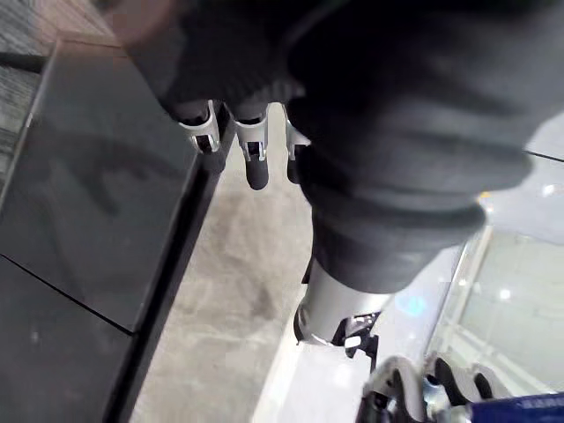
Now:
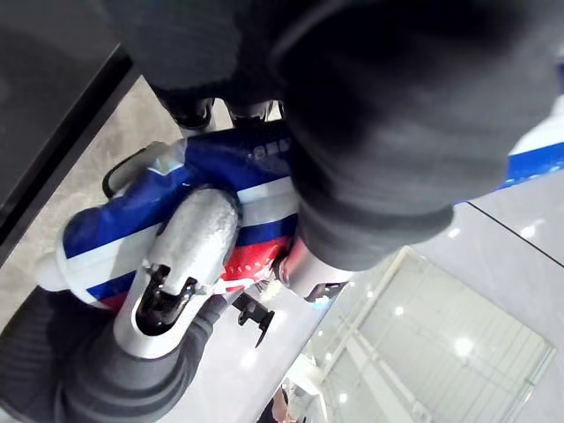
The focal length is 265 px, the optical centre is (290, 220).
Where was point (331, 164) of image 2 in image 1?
on the gripper
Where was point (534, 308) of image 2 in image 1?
out of view
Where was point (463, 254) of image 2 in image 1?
out of view
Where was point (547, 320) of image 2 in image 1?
out of view
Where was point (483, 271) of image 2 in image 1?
out of view
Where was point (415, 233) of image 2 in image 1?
on the gripper
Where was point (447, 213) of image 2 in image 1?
on the gripper
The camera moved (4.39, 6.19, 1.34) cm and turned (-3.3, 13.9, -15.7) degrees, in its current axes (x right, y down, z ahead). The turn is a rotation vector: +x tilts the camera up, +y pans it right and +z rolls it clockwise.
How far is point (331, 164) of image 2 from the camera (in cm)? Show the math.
In image 1: it moves with the camera, so can't triangulate
Depth by eye ≈ 6.2 cm
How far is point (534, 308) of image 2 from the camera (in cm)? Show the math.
In image 1: out of view, so can't triangulate
Depth by eye ≈ 69.7 cm
